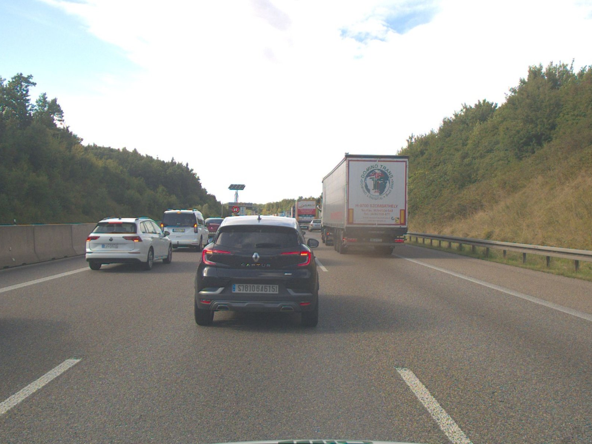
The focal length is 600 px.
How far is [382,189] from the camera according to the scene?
78.7 feet

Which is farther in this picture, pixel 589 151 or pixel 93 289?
pixel 589 151

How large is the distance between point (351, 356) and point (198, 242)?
2027 centimetres

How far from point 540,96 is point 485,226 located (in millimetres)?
20334

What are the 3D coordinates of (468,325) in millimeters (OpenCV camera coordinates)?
(2587, 1480, 8941)

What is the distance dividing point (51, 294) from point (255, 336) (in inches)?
233

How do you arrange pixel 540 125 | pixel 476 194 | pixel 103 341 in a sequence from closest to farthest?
pixel 103 341 < pixel 476 194 < pixel 540 125

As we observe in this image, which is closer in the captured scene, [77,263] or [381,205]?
[77,263]

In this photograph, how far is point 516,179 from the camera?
4355 cm

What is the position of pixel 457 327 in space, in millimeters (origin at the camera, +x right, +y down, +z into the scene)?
(2376, 1478, 8806)

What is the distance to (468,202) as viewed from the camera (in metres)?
44.4

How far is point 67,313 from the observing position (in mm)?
9511

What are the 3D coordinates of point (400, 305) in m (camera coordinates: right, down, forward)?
(1.92, 1.46, 11.03)

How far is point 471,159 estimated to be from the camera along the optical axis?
60740mm

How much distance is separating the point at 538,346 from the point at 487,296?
4.97m

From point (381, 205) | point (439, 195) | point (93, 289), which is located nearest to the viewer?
point (93, 289)

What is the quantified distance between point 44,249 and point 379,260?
11.9m

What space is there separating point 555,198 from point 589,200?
12.9 ft

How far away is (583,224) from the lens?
26.4 m

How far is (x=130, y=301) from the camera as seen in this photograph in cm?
1097

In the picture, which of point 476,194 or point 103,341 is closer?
point 103,341

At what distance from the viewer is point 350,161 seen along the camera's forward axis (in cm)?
2395

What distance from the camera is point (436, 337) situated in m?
8.00
